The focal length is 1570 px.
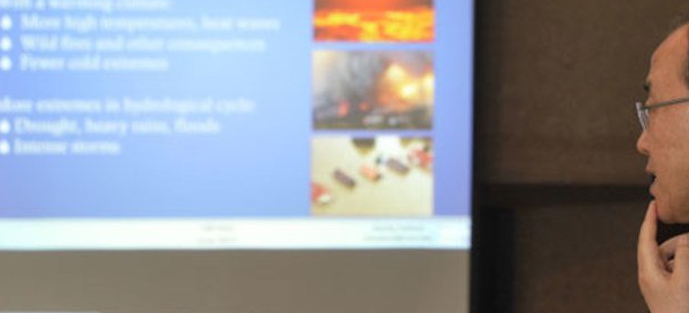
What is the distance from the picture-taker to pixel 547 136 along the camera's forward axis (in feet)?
20.4

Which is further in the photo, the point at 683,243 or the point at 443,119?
the point at 443,119

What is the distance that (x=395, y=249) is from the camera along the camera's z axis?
5.94m

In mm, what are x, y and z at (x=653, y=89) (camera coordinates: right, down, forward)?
(478, -103, 2408)

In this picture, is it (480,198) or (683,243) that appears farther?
(480,198)

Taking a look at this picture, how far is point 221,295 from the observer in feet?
19.7

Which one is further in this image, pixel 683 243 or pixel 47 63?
pixel 47 63

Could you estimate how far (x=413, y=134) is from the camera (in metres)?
5.93

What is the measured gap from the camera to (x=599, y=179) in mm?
6228

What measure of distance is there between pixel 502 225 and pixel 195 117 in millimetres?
1319

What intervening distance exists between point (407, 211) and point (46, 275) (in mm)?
1389

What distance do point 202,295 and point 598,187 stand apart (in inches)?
63.6

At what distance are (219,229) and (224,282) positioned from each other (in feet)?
0.67

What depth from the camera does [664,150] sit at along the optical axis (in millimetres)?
2386

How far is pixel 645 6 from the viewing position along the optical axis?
20.2 ft

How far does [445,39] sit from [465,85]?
19cm

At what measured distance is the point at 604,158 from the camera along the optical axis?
20.4 ft

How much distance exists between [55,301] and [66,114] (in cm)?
71

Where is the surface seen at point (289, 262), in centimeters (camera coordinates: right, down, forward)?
(-21, 40, 598)

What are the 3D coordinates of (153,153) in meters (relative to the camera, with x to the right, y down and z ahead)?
(-0.72, -0.01, 5.96)

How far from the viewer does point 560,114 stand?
6222mm
